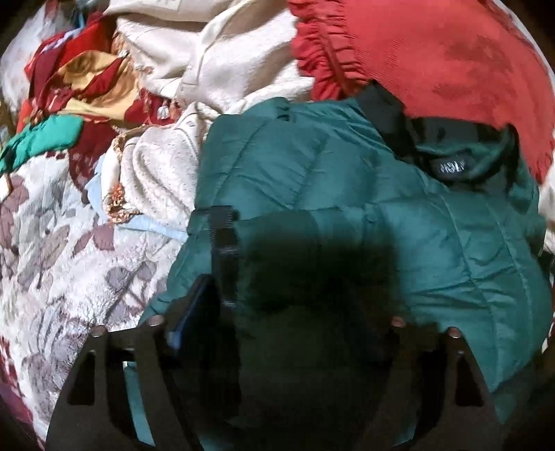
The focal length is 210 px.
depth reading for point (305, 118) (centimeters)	19.4
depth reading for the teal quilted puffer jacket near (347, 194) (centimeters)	14.5
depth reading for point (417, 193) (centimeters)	14.7
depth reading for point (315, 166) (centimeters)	15.7
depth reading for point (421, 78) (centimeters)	12.8
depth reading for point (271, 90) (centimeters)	22.2
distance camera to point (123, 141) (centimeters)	21.1
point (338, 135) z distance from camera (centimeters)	18.5
